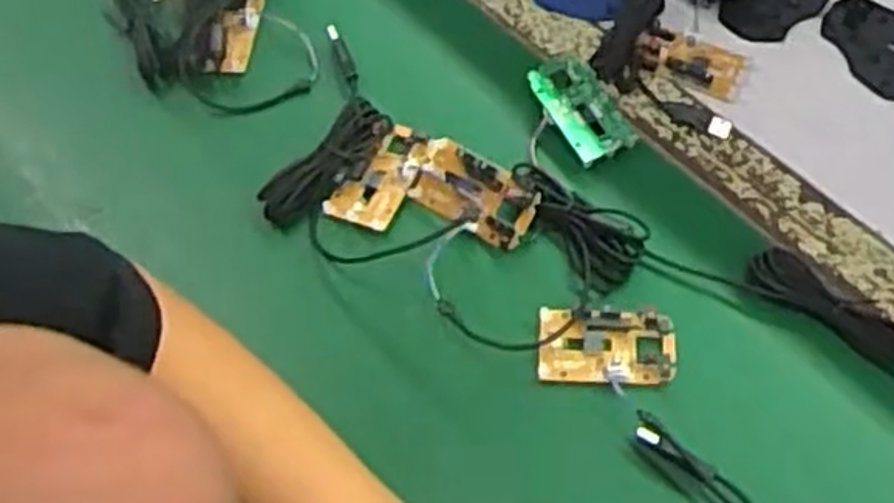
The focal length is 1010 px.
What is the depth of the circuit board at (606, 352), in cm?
57.7
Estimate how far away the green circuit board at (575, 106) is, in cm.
66.4
